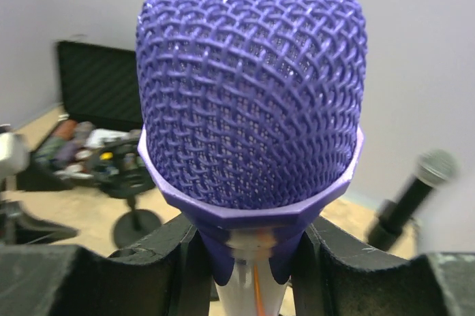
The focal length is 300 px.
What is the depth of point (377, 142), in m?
0.71
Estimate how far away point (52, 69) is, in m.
0.92
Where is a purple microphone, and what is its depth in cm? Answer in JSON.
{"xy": [251, 58], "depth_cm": 5.3}
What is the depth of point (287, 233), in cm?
7.8
